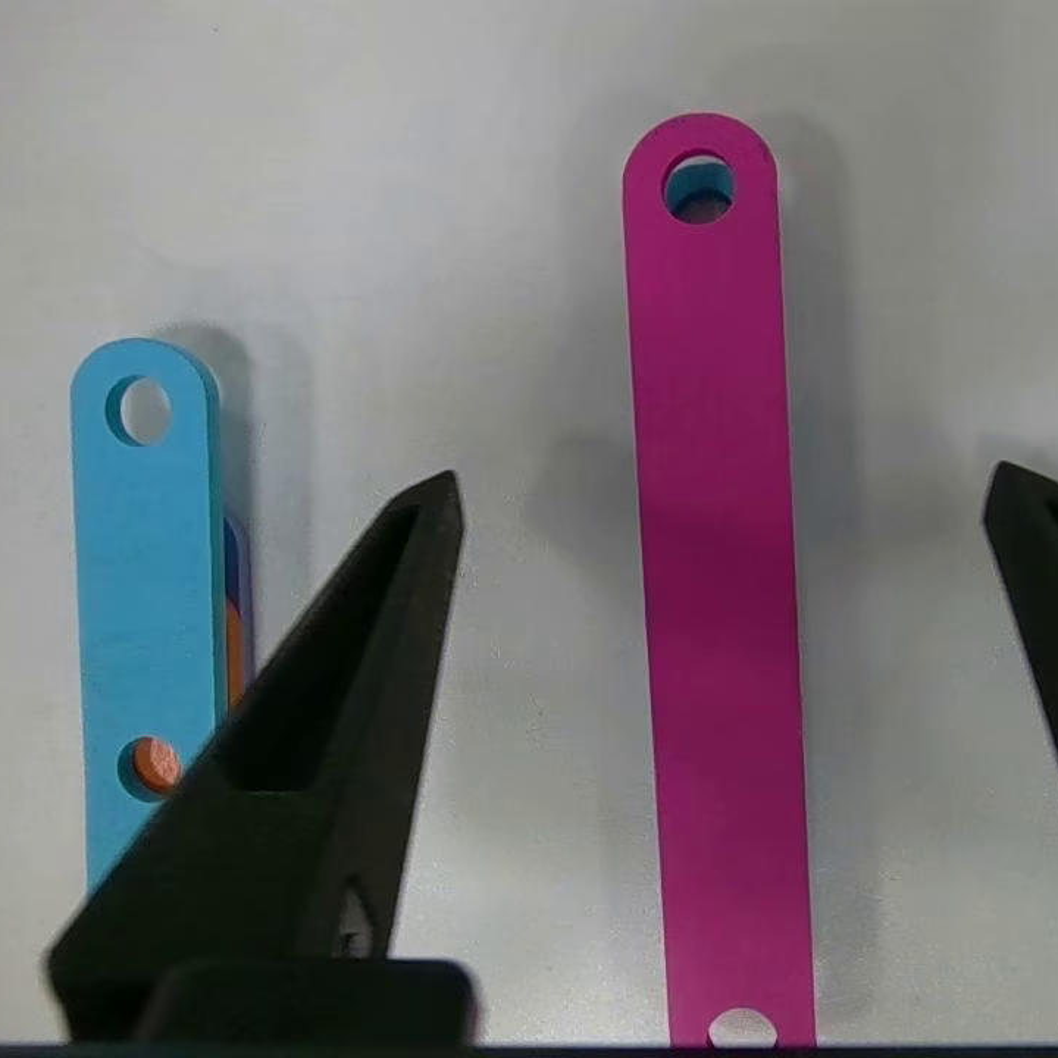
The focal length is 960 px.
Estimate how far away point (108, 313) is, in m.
0.141
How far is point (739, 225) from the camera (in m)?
0.120
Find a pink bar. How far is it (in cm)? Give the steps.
Position in the image: (698, 266)
Endpoints: (644, 585), (794, 578)
Apparent span = √((794 − 644)² + (585 − 578)²) = 150 px
Physical span ≈ 1.9 cm
Depth = focal length × physical span / apparent span = 960 × 1.9 / 150 = 12.2 cm
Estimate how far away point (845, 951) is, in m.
0.136
